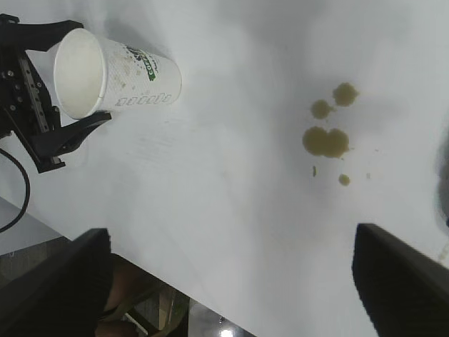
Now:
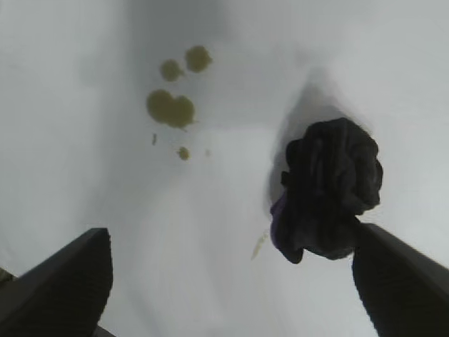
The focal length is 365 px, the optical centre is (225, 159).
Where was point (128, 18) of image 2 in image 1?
[279, 76]
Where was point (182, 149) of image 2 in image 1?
[341, 176]
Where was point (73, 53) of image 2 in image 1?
[237, 113]
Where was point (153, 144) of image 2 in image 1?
[314, 176]
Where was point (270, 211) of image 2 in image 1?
[447, 224]
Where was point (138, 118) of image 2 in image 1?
[297, 155]
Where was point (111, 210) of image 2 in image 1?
[282, 241]
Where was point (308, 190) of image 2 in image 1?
out of view
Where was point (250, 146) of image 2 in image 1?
[411, 163]
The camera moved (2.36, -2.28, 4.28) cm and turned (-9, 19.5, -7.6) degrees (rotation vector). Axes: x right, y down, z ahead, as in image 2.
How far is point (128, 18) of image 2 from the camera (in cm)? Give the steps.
Match in image 1: (279, 76)
Lens distortion: small
Corrected for the turn = (279, 76) rotated by (9, -19.5, 7.6) degrees = (168, 12)
Disparity in x = 168 - 128 = 40 px
Pixels from centre = 168 - 225 = -57 px
Depth = (focal length · move right - pixels from centre · move ahead) / disparity = (365 · 2.36 - (-57) · 4.28) / 40 = (861.4 - (-243.96)) / 40 = 1105.36 / 40 = 27.6 cm
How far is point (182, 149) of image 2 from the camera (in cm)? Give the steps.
Match in image 1: (341, 176)
Lens distortion: small
Corrected for the turn = (341, 176) rotated by (9, -19.5, 7.6) degrees = (214, 125)
Disparity in x = 214 - 182 = 32 px
Pixels from centre = 214 - 225 = -11 px
Depth = (focal length · move right - pixels from centre · move ahead) / disparity = (365 · 2.36 - (-11) · 4.28) / 32 = (861.4 - (-47.08)) / 32 = 908.48 / 32 = 28.4 cm
